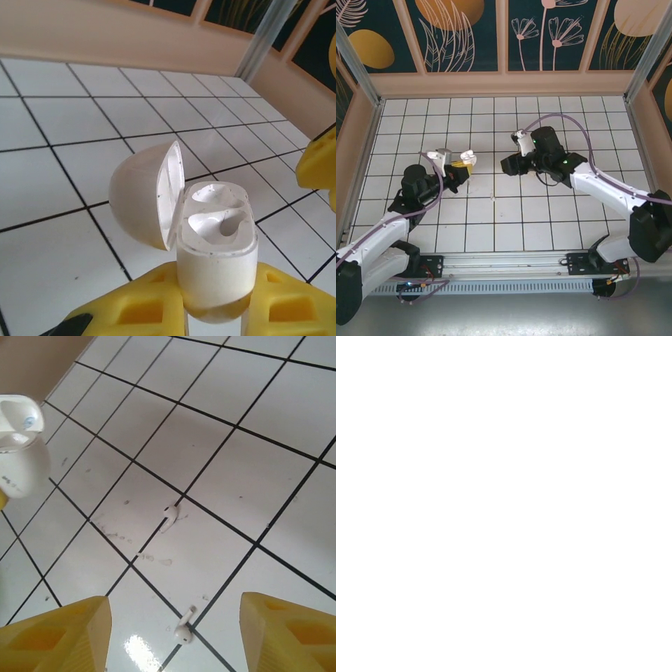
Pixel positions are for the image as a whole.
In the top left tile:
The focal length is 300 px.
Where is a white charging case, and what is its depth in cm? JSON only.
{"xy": [216, 250], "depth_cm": 6.7}
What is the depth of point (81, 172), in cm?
34.7
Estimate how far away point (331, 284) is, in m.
0.395
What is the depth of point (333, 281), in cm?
40.2
